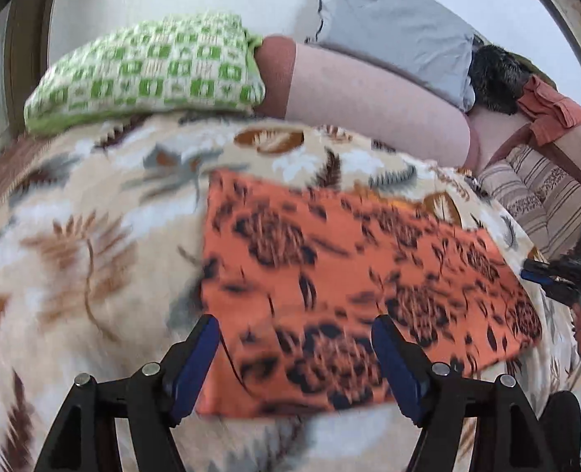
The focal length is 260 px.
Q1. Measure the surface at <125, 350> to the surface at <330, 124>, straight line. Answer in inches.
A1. 24.7 inches.

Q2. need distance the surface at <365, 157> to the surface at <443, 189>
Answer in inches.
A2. 8.4 inches.

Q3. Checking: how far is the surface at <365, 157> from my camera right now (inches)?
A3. 20.0 inches.

